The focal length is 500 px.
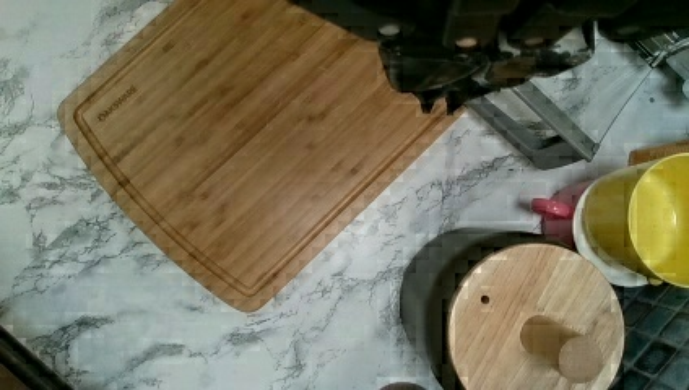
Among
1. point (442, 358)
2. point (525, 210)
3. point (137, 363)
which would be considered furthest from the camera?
point (525, 210)

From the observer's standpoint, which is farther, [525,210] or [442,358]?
[525,210]

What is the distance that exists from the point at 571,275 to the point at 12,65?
578 millimetres

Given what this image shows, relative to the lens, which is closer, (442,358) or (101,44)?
(442,358)

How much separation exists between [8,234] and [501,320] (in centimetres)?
48.5

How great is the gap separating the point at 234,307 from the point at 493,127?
0.329 m

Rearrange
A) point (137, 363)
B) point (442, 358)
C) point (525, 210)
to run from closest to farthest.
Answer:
point (442, 358) → point (137, 363) → point (525, 210)

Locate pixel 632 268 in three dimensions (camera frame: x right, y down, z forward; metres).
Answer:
(0.236, 0.066, 0.423)

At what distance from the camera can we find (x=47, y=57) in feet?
1.729

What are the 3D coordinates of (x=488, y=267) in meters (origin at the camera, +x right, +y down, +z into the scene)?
(0.107, 0.061, 0.395)

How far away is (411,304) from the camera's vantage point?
19.10 inches

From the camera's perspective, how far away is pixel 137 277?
1.709 feet

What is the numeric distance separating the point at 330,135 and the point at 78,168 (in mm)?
262

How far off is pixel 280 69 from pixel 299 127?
2.60 inches

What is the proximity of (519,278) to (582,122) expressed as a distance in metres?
0.260

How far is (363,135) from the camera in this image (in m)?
0.533

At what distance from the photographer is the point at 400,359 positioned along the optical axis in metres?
0.541

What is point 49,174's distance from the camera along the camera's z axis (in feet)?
1.699

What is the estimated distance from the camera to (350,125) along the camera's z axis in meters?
0.533

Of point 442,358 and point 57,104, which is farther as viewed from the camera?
point 57,104

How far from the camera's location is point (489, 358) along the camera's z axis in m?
0.391

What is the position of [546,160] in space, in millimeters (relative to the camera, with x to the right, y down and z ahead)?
(200, -31, 517)

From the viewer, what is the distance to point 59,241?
51.6 cm
